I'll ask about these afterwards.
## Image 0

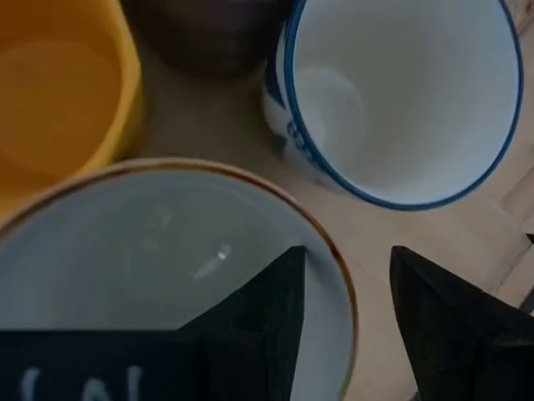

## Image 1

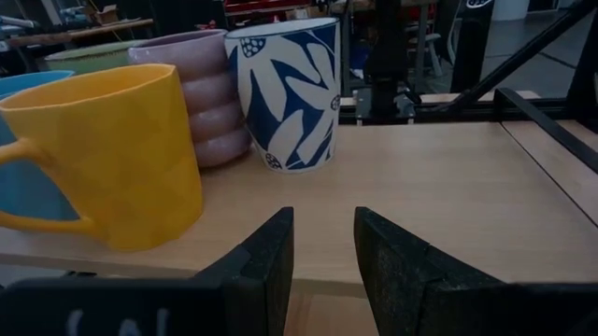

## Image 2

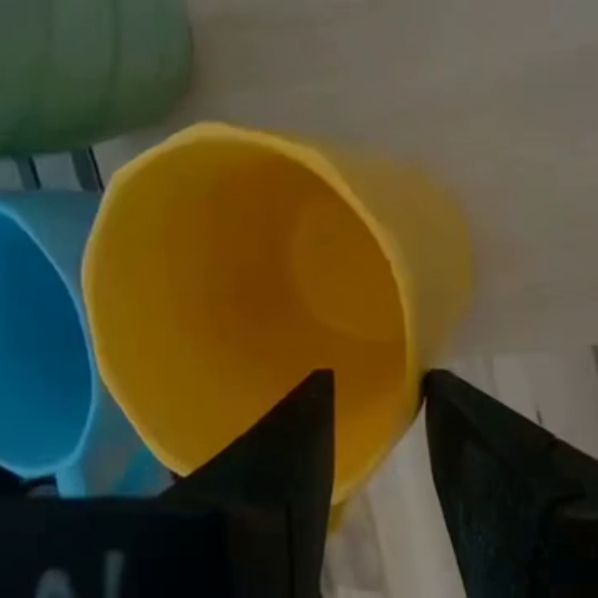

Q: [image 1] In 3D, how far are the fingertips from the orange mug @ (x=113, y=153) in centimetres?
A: 11.9 cm
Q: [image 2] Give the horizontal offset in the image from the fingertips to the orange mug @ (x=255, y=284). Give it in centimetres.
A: Left by 3.7 cm
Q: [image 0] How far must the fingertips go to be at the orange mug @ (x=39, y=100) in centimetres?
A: 16.4 cm
